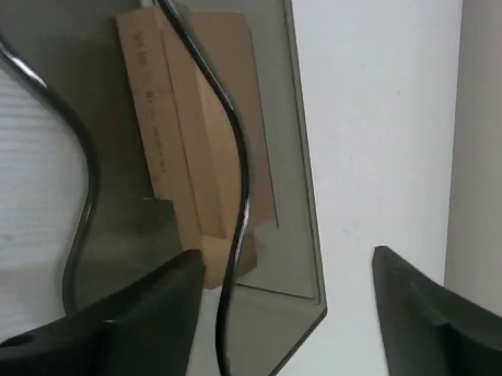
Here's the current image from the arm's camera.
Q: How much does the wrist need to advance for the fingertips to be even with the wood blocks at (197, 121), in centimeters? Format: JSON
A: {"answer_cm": 4.4}
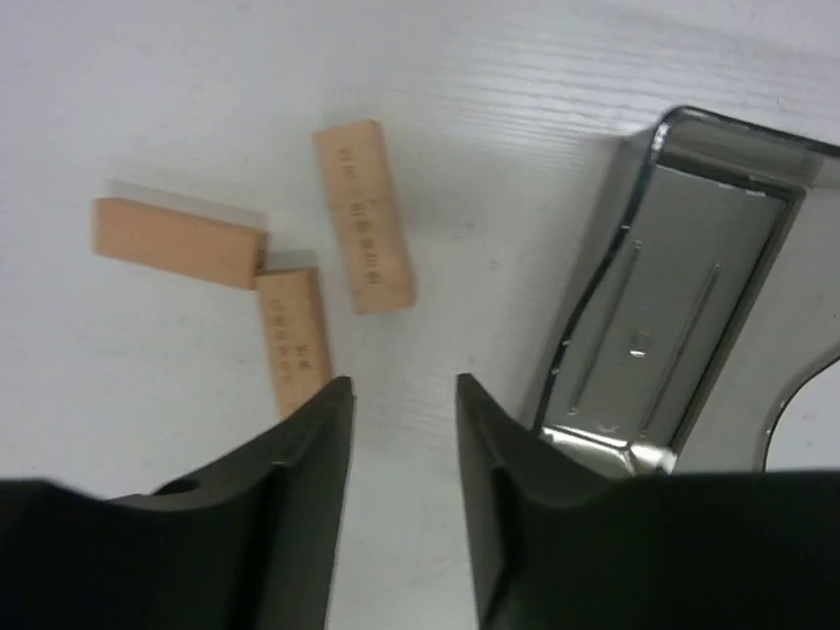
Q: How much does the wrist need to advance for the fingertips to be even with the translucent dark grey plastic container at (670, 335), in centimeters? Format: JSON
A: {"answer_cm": 5.0}
